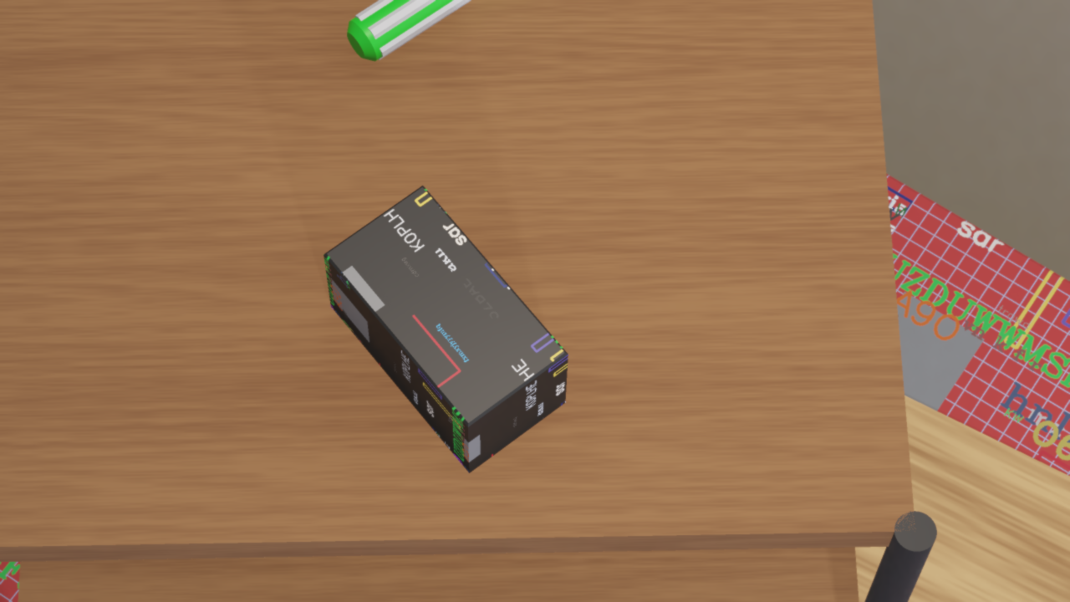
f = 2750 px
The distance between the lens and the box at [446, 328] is 34.4 in.
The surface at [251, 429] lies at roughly 35.7 in from the camera.
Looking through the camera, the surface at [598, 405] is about 35.9 in away.
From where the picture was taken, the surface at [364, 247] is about 34.9 in away.
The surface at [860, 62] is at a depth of 38.0 in.
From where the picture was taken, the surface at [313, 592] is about 40.6 in away.
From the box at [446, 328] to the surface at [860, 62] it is 7.5 in.
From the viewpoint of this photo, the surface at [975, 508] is 47.8 in away.
